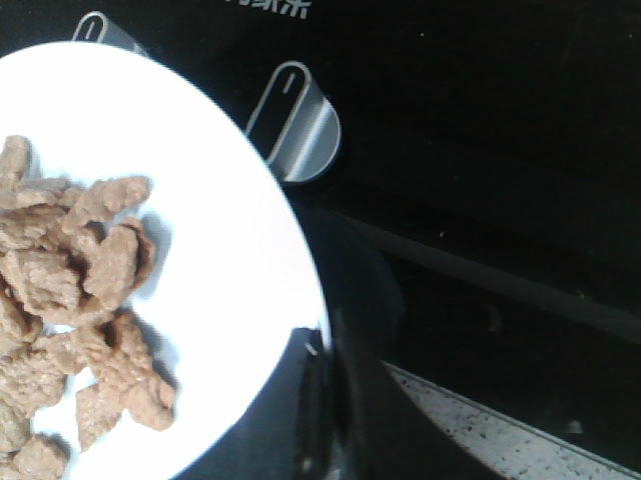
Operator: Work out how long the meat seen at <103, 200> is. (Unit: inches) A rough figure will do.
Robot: 1 inch
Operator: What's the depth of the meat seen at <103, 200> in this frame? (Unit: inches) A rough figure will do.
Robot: 6 inches
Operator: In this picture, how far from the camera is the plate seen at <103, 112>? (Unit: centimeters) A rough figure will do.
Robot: 14 centimeters
